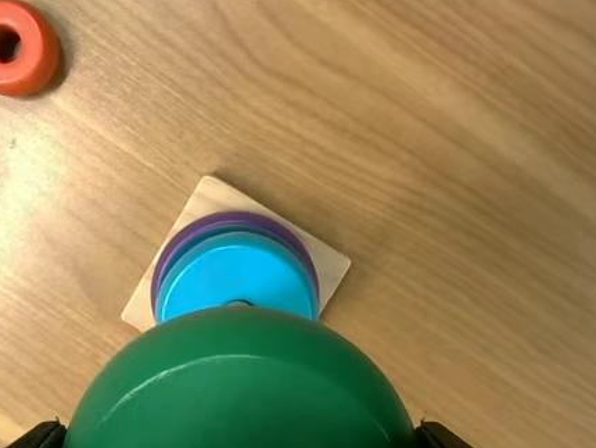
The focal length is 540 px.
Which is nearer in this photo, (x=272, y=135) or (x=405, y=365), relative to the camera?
(x=272, y=135)

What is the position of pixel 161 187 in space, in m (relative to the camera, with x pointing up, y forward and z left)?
(0.018, 0.269, 0.069)

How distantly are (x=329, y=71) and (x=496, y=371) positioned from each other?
0.605 feet

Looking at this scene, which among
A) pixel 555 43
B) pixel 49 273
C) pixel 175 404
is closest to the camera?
pixel 175 404

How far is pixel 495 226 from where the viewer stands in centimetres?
29.4

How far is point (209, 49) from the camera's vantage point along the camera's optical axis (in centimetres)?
26.6

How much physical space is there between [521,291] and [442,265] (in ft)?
0.153

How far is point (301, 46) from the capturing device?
27.2 centimetres

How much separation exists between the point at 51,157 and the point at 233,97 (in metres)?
0.096

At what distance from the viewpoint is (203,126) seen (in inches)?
10.59

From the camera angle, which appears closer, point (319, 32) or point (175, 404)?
point (175, 404)

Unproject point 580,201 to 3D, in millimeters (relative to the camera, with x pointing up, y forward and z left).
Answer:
(11, 299, -147)

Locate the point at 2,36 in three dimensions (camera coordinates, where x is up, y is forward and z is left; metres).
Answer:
(0.088, 0.241, 0.137)

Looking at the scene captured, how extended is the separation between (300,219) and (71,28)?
147mm

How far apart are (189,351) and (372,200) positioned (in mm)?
215

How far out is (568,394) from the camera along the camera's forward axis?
30.9cm

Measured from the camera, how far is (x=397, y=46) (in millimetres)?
279

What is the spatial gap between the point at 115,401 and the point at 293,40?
22.9 centimetres

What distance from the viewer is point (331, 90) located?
0.907 feet

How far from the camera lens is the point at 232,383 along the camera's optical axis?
0.077 meters

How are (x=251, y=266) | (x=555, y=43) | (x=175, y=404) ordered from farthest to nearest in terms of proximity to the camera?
(x=555, y=43)
(x=251, y=266)
(x=175, y=404)

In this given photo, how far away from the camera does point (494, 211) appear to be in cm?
29.4
